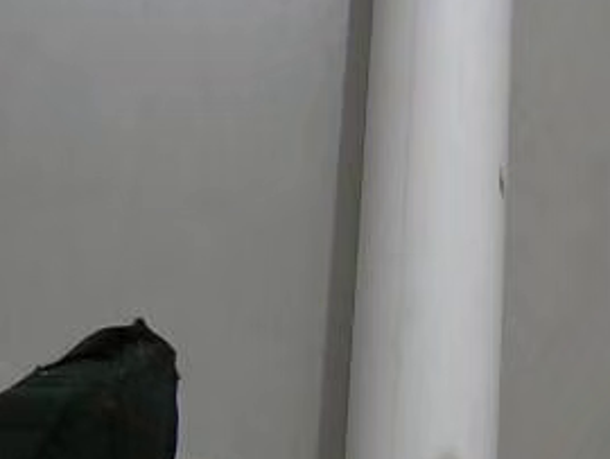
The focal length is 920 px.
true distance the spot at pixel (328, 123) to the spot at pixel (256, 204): 3 centimetres.
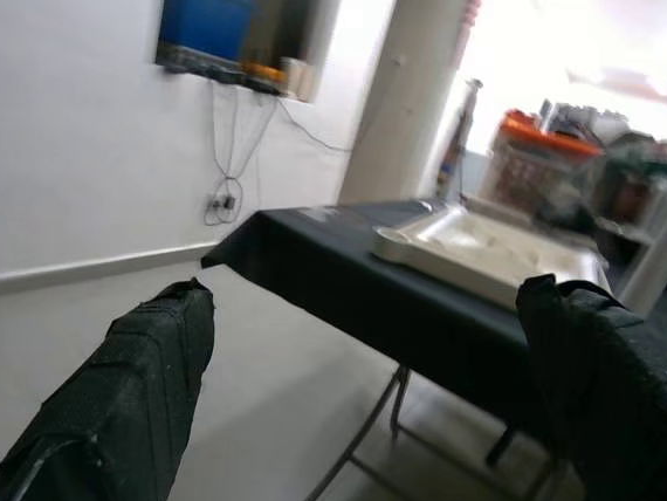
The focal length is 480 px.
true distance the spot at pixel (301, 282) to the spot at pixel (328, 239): 8 centimetres.
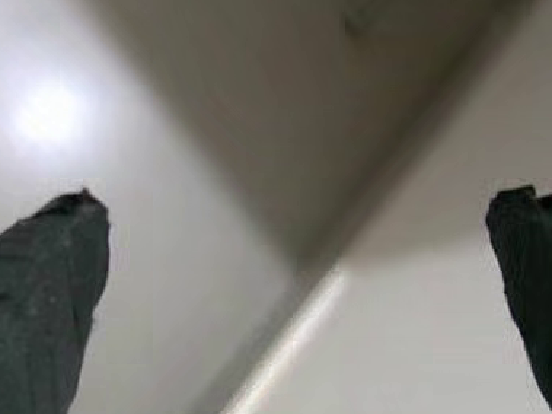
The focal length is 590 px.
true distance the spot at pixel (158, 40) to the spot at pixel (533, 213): 74 centimetres.
